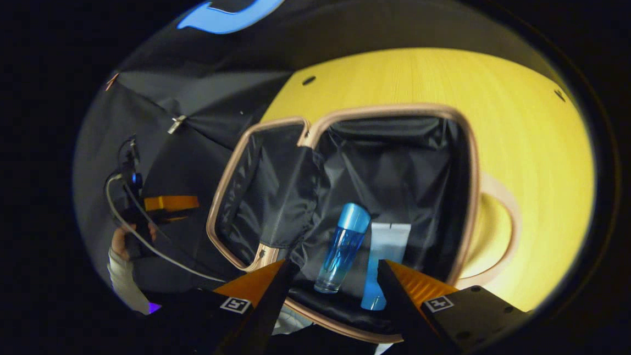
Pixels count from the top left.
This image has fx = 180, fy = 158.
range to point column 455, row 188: 180 mm
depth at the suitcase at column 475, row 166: 142 mm
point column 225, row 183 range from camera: 442 mm
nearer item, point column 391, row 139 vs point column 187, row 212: point column 391, row 139
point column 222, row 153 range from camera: 726 mm
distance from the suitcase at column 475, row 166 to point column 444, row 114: 98 mm
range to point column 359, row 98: 382 mm
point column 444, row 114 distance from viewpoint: 184 mm
